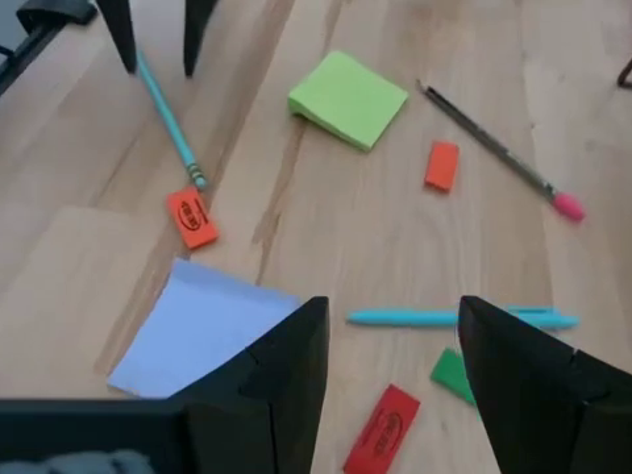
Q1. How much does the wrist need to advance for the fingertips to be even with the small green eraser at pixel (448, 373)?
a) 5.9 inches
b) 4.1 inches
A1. b

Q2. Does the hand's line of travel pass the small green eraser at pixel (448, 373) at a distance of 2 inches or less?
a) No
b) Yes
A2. a

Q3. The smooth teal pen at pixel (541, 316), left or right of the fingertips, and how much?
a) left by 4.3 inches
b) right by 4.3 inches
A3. b

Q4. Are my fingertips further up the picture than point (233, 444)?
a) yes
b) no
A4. a

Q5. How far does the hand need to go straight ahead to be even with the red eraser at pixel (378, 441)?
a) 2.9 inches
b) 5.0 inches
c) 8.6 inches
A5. a

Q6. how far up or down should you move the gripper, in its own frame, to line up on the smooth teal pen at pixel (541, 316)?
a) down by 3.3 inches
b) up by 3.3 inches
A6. a

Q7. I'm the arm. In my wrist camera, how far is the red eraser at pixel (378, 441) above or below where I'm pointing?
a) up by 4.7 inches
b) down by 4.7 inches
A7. b

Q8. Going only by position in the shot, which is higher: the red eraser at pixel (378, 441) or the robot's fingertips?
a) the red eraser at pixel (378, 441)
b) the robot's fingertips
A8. b

